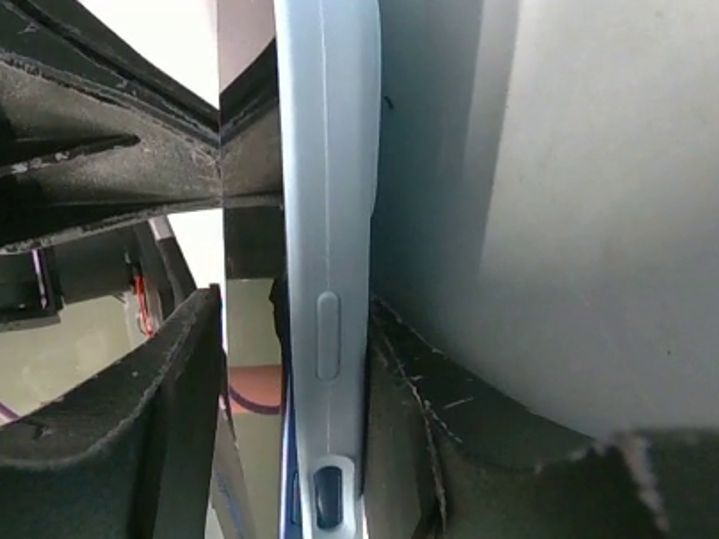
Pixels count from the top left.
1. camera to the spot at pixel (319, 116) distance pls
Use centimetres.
about 9.7 centimetres
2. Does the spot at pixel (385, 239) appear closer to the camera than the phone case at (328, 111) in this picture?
nope
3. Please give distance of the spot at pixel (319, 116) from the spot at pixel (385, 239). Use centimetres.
about 4.4 centimetres
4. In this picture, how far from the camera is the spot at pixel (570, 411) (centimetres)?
about 9.6 centimetres
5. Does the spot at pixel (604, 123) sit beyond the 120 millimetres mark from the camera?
nope
